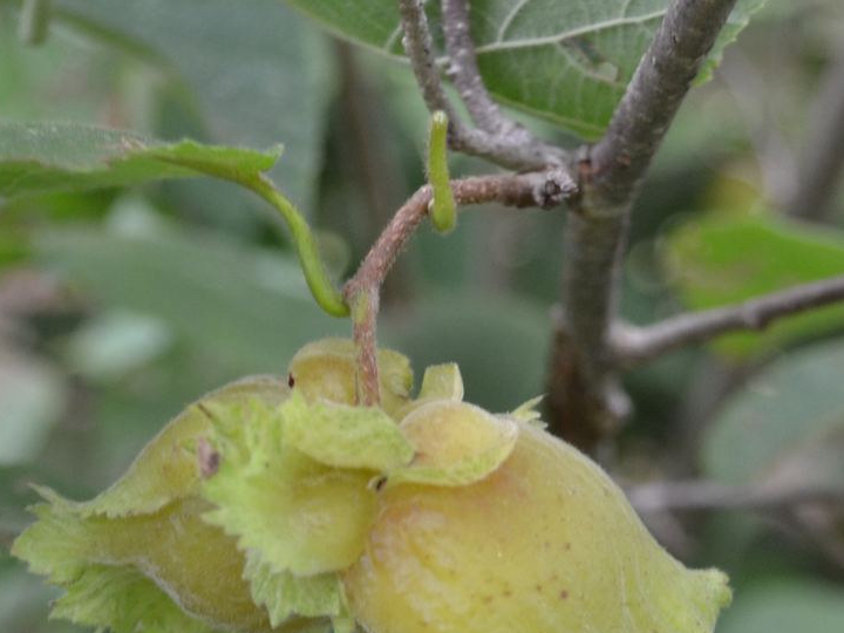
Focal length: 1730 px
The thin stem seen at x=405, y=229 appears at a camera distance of 5.1 inches.
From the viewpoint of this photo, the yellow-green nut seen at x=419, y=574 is 4.9 inches away.
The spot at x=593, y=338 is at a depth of 7.0 inches.
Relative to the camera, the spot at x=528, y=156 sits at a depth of 5.6 inches.
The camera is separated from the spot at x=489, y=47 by 5.9 inches.
